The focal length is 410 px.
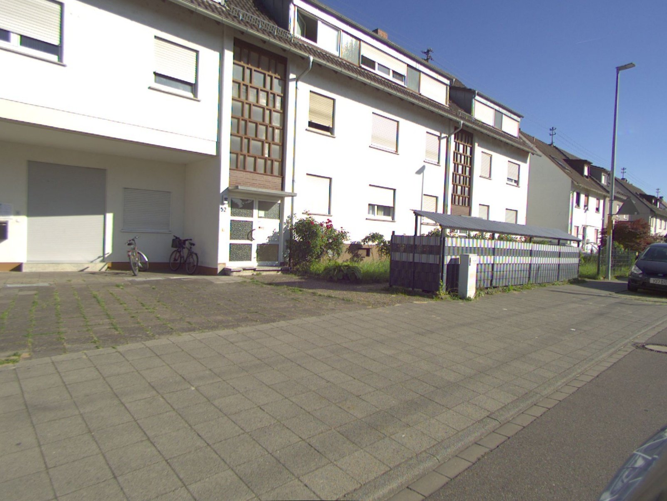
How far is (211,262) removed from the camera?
40.0 ft

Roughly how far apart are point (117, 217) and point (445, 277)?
9.63 m

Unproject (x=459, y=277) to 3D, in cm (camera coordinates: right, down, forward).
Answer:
(294, 60, 983)

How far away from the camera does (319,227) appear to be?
14531 mm

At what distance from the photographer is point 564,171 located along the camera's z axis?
109ft

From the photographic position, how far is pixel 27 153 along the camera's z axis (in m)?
10.9

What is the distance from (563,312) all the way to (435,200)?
37.5ft

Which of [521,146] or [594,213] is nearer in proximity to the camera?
[521,146]

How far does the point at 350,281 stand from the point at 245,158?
4.81m

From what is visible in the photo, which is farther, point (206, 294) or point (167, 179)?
point (167, 179)

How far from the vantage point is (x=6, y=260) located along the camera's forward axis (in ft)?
35.2

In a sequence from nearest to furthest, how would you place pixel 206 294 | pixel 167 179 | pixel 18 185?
pixel 206 294
pixel 18 185
pixel 167 179

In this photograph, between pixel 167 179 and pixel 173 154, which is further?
pixel 167 179

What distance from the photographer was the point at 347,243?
1562 centimetres

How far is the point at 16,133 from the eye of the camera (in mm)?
9802

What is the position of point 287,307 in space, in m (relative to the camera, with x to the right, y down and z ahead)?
(-0.80, 0.95, 7.17)

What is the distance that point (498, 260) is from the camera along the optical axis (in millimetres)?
11277

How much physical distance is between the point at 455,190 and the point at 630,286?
27.7 feet

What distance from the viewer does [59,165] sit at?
11376 mm

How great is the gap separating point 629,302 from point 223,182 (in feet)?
37.0

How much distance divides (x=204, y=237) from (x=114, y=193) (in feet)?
9.82

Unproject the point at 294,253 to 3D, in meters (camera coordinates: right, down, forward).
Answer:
(-1.27, 0.09, 13.49)

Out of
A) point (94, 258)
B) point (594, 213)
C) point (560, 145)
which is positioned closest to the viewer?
point (94, 258)
